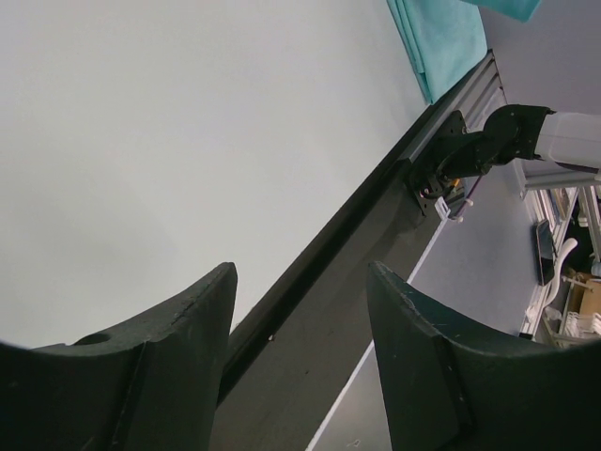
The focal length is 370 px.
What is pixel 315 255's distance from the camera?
0.40 meters

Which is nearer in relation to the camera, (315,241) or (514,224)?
(315,241)

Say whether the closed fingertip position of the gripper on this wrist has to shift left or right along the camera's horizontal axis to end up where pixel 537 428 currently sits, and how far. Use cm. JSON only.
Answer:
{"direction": "right", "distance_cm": 3.3}

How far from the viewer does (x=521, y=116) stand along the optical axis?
44.4cm

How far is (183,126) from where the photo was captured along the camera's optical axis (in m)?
0.30

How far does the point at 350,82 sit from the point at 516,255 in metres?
0.55

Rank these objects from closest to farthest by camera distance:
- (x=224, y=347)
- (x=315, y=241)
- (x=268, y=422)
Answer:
1. (x=224, y=347)
2. (x=268, y=422)
3. (x=315, y=241)

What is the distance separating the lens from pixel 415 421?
8.8cm

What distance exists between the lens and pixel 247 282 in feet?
1.10

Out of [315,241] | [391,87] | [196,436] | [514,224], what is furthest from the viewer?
[514,224]

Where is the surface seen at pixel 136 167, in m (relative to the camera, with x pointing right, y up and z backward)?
(-0.124, 0.045, -0.272)

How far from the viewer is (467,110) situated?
62.4 cm

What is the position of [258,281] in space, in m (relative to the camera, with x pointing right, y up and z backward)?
(-0.042, -0.049, -0.343)

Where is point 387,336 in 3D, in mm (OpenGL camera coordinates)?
(26, -34, -116)

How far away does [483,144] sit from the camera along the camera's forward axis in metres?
0.48

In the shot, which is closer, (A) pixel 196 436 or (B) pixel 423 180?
(A) pixel 196 436

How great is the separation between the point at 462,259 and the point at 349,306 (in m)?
0.28

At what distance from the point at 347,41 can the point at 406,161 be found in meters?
0.17

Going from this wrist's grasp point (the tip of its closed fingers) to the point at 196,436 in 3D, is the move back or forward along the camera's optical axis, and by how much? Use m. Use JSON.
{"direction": "back", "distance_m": 0.051}

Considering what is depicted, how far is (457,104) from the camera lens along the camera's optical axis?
0.60 metres

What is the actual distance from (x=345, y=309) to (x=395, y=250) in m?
0.12

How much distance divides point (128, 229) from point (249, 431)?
0.21 meters

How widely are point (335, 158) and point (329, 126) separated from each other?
0.04 metres

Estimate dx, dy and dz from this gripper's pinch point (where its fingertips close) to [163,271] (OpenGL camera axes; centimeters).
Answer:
(-10.7, -1.5, -13.5)

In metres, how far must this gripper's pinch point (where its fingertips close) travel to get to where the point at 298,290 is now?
0.23

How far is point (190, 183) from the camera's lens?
300 millimetres
